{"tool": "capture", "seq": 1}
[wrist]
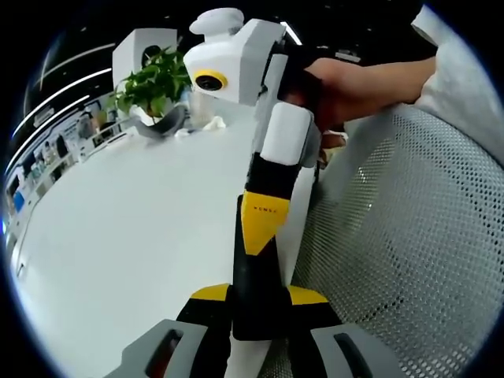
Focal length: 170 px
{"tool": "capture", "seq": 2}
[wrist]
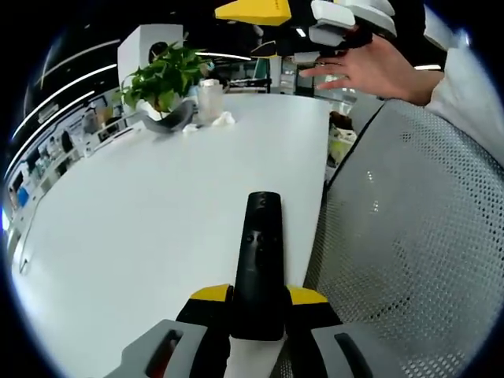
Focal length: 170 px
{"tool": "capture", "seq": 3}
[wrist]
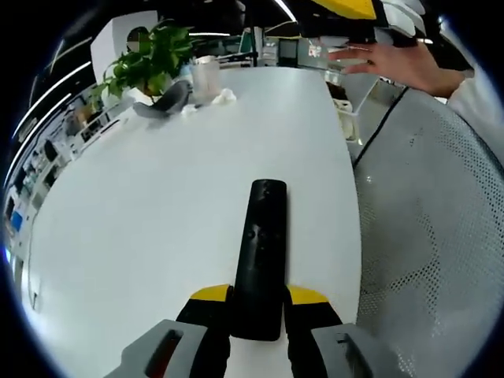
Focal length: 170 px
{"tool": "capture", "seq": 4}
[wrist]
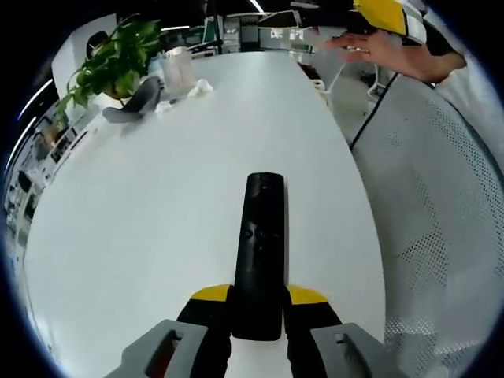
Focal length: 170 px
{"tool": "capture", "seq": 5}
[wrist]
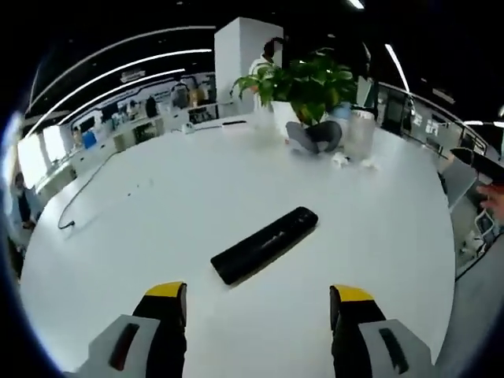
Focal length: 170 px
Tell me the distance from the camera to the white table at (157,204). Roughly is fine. 11 inches.
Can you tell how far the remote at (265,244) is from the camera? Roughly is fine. 8 inches.
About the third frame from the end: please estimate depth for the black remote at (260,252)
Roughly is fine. 5 inches.
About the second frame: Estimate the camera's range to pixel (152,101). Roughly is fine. 15 inches.
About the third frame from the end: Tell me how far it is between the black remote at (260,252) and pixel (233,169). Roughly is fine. 5 inches.
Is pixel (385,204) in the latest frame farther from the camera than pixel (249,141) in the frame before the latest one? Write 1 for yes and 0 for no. 1
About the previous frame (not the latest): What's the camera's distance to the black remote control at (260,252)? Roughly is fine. 5 inches.
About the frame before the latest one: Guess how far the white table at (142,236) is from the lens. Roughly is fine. 6 inches.
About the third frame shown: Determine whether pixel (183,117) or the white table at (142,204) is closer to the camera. The white table at (142,204).
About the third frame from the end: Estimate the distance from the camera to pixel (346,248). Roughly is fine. 6 inches.
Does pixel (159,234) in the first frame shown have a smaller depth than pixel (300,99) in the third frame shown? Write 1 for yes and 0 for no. 1
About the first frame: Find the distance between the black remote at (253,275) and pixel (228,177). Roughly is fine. 7 inches.
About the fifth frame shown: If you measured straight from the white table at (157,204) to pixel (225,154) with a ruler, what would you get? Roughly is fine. 9 inches.
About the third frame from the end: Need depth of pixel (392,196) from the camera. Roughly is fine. 6 inches.
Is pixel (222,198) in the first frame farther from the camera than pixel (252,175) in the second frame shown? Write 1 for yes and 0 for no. 0
